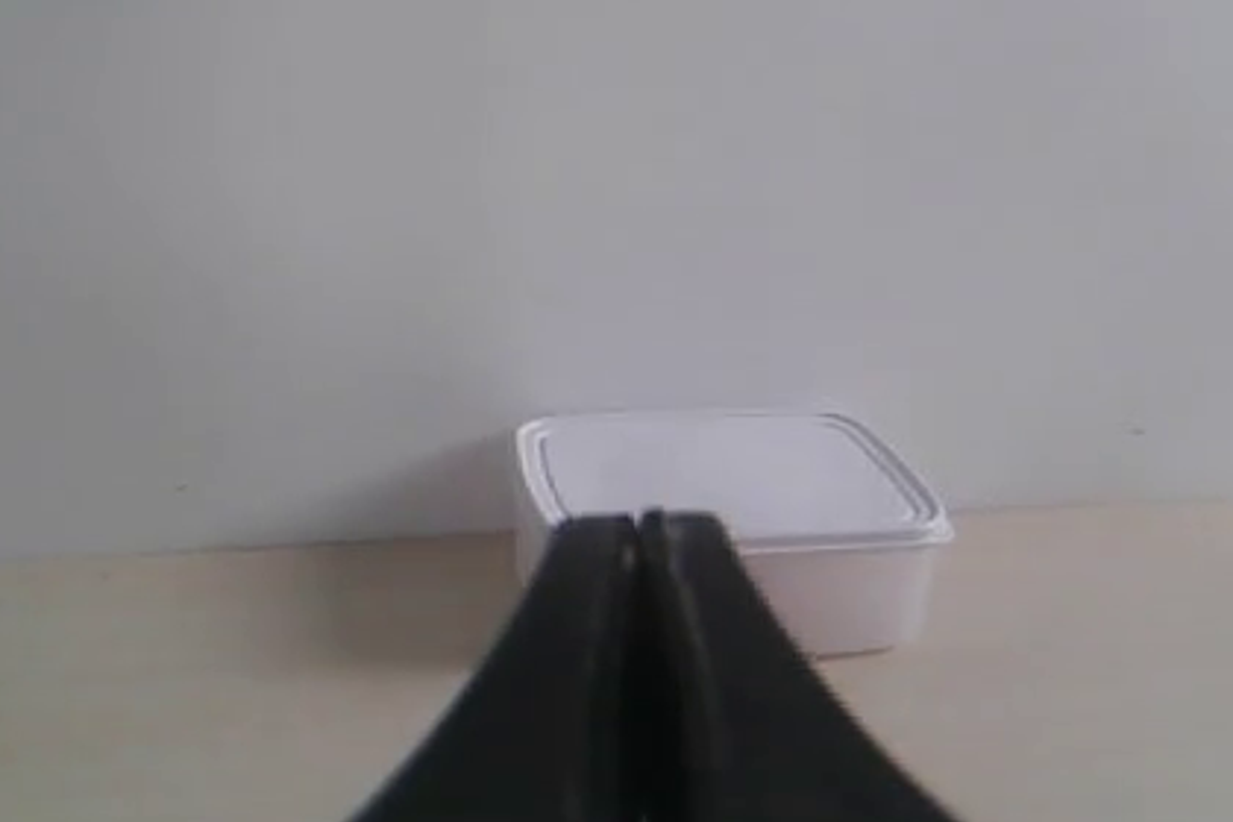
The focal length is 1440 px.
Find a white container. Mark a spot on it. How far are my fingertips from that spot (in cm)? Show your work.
Where the fingertips would meet: at (642, 619), depth ≈ 12.0 cm
White container: at (823, 518), depth ≈ 62.6 cm
Ahead = object depth − fingertip depth = 62.6 − 12.0 = 50.6 cm
Right of the fingertips ≈ 8.5 cm
Down from the fingertips ≈ 9.1 cm
Straight-line distance = √(ahead² + right² + down²) = √(50.6² + 8.5² + 9.1²) = 52.1 cm
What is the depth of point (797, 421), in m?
0.73
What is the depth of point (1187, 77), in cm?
71.7
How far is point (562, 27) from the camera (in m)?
0.64
